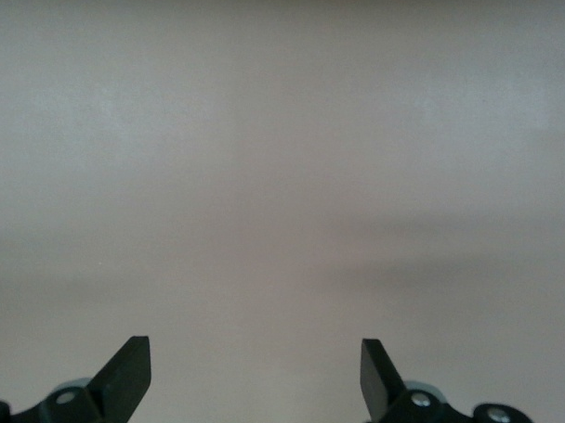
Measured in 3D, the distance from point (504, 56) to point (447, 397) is 57.2 cm.
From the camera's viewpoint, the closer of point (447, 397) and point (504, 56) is point (504, 56).
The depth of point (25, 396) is 60.7 cm.
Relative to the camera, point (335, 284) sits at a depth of 58.8 cm.
